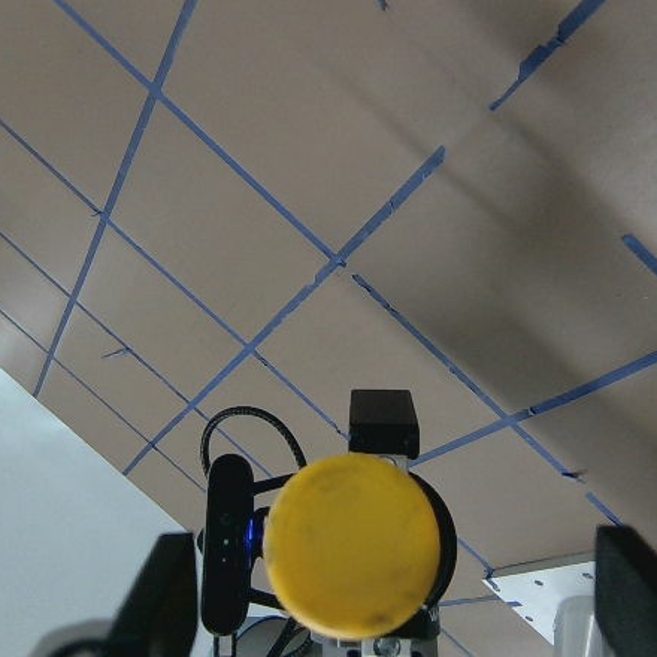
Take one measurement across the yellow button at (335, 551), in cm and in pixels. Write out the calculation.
True size ≈ 4.5 cm
Edges: (267, 568), (437, 526)
Size in the image = sqrt((437 - 267)^2 + (568 - 526)^2) = 175 px
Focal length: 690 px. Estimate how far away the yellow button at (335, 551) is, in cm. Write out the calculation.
Depth = focal length * true size / size in the image = 690 * 4.5 / 175 = 17.7 cm
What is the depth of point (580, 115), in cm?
46.6
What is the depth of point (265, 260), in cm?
73.7
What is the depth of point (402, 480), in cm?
18.0
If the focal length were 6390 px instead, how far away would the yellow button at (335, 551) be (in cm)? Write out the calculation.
Depth = focal length * true size / size in the image = 6390 * 4.5 / 175 = 164.3 cm
